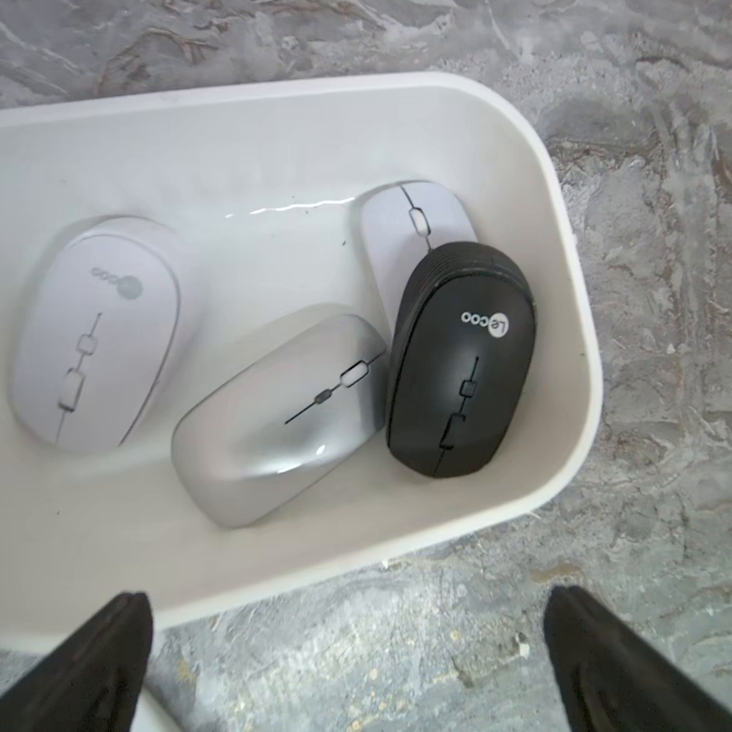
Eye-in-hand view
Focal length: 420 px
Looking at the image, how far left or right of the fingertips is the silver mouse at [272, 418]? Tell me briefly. Best guess: 3.6 cm left.
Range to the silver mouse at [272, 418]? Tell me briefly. It's about 19.8 cm away.
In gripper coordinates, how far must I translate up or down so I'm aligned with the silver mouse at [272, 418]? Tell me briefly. It's 2.2 cm down in the gripper's frame.
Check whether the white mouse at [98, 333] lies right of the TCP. No.
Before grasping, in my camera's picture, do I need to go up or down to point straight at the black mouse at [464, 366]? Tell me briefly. Needs to go up.
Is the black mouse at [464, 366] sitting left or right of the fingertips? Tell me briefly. Pretty sure it's right.
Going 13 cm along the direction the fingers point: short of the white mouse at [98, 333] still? No.
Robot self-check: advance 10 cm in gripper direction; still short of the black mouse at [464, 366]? No.
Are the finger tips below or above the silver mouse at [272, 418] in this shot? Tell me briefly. The finger tips appear below the silver mouse at [272, 418] in the shot.
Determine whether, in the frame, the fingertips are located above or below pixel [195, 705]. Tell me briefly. In the frame, the fingertips are above pixel [195, 705].
